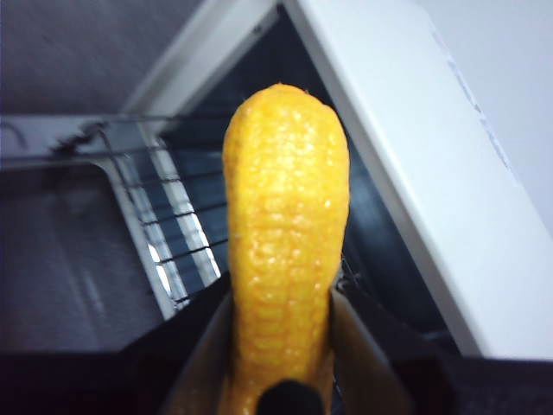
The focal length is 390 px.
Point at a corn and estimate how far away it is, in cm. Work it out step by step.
Pixel: (285, 151)
Endpoints: (229, 249), (341, 249)
Span in pixels = 341 - 229 = 112 px
True span ≈ 3.2 cm
Depth = focal length · true span / span in pixels = 390 · 3.2 / 112 = 11.1 cm
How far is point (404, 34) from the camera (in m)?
0.257
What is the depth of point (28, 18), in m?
0.302
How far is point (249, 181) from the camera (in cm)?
10.2
